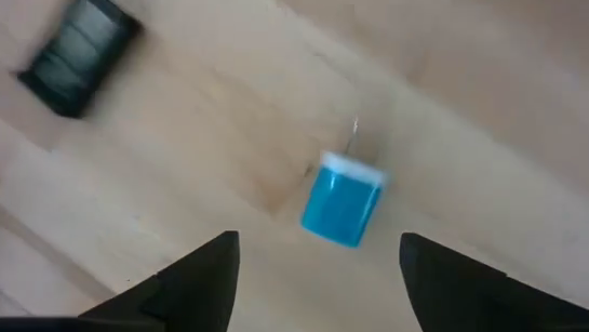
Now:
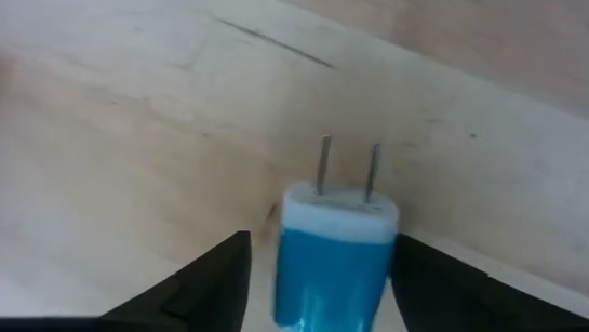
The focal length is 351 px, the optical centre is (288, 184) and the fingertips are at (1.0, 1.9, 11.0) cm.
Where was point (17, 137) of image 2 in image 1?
[152, 92]
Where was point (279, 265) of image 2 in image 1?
[311, 193]
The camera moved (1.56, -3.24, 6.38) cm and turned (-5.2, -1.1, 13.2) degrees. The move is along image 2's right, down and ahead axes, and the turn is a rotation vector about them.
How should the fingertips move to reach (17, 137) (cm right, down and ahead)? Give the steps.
In image 1: (152, 92)
Lens distortion: small
With the camera's turn undone = (152, 92) rotated by (5.2, 1.1, -13.2) degrees = (135, 92)
Parallax in x = 135 - 17 = 118 px
Pixels from centre = 135 - 288 = -153 px
Depth = (focal length * move right - pixels from centre * move ahead) / parallax = (351 * 1.56 - (-153) * 6.38) / 118 = (547.56 - (-976.14)) / 118 = 1523.7 / 118 = 12.9 cm
Right of the camera: about -10.1 cm
Down from the camera: about -1.8 cm
From the fingertips = (right, down, depth) - fingertips = (-10.1, -1.8, 12.9) - (1.0, 1.9, 11.0) = (-11.1, -3.7, 1.9) cm
Between the fingers? no
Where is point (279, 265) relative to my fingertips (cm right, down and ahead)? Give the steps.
In image 1: (311, 193)
Lens distortion: small
With the camera's turn undone = (311, 193) rotated by (5.2, 1.1, -13.2) degrees = (316, 155)
Parallax in y = 155 - 265 = -110 px
Pixels from centre = 155 - 184 = -29 px
Depth = (focal length * move down - pixels from centre * move ahead) / parallax = (351 * (-3.24) - (-29) * 6.38) / (-110) = (-1137.24 - (-185.02)) / (-110) = -952.22 / (-110) = 8.7 cm
Right of the camera = (x - centre x) * depth / focal length = (279 - 288) * 8.7 / 351 = -0.2 cm
Down from the camera = (y - centre y) * depth / focal length = (265 - 184) * 8.7 / 351 = 2.0 cm
From the fingertips = (right, down, depth) - fingertips = (-0.2, 2.0, 8.7) - (1.0, 1.9, 11.0) = (-1.2, 0.1, -2.3) cm
Between the fingers? yes
